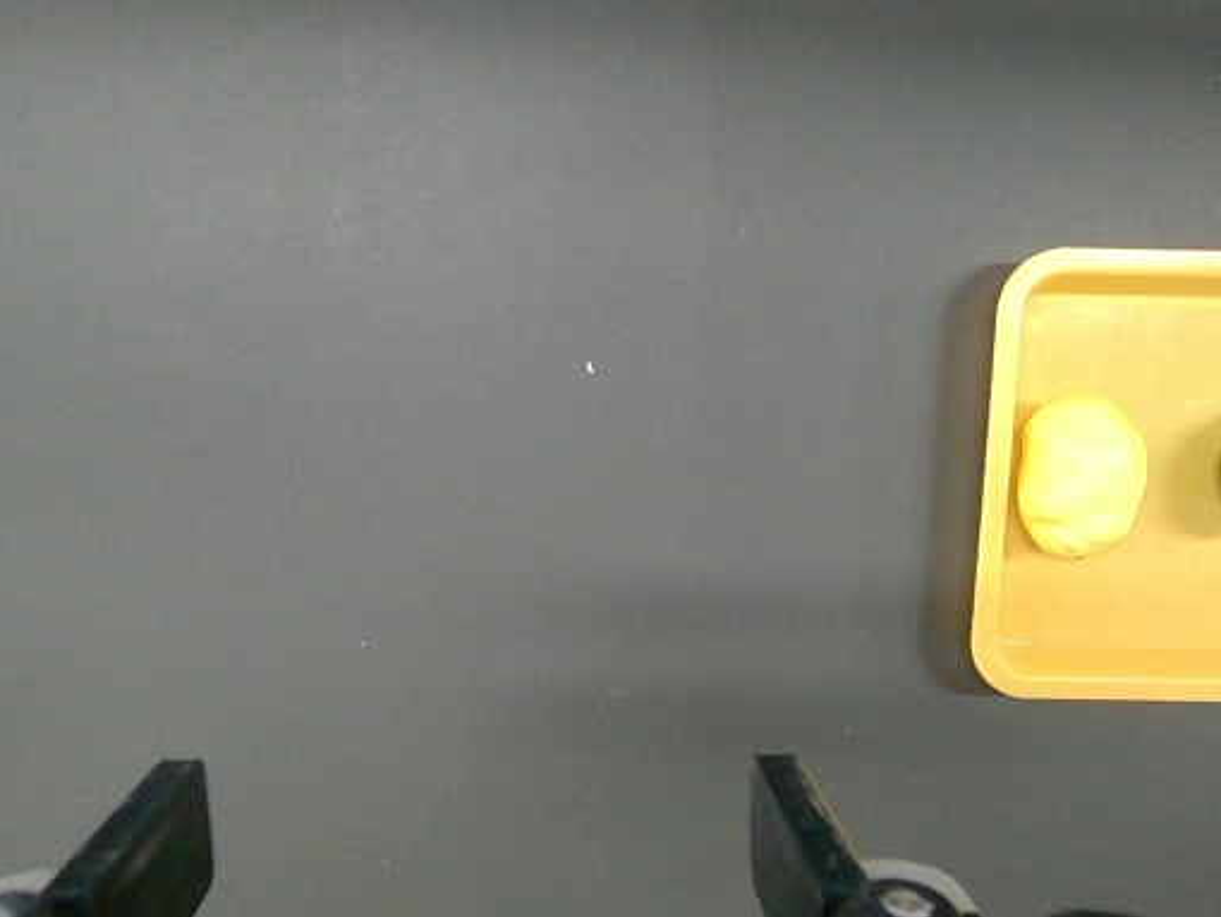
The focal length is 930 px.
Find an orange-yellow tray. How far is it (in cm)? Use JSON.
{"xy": [1186, 336], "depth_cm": 54.9}
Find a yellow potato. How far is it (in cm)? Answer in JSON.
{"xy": [1085, 451], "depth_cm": 51.2}
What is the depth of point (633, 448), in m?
0.564
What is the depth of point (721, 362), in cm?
55.7
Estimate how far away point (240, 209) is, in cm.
54.8
